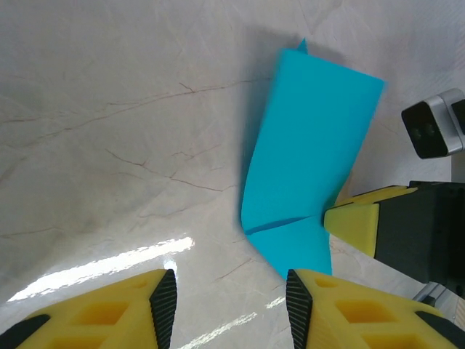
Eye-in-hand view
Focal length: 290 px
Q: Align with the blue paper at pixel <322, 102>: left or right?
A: right
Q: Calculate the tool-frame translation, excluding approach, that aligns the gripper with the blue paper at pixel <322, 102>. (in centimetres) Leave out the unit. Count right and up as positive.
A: 5.6, 3.7
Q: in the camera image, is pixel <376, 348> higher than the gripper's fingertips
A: no
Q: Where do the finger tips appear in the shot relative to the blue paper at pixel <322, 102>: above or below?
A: below
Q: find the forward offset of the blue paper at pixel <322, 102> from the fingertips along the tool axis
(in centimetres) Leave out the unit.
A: 10.4
